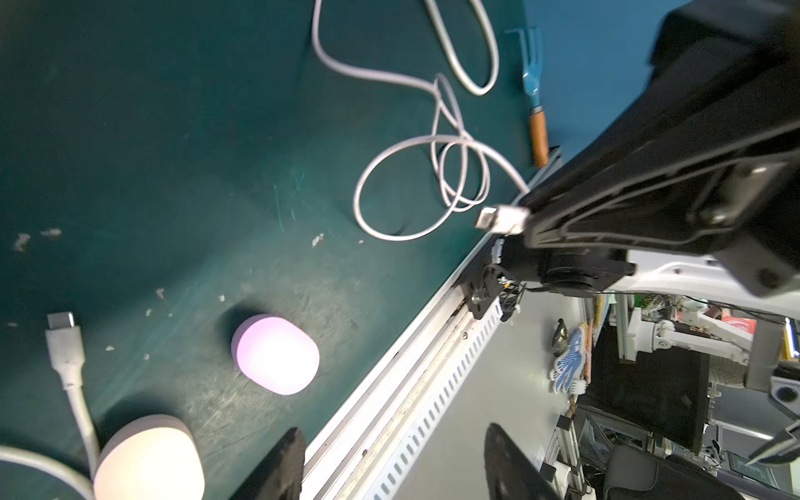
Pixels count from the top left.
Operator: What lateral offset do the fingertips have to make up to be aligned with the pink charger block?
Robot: left by 7.7 cm
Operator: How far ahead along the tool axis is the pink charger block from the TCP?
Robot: around 7.8 cm
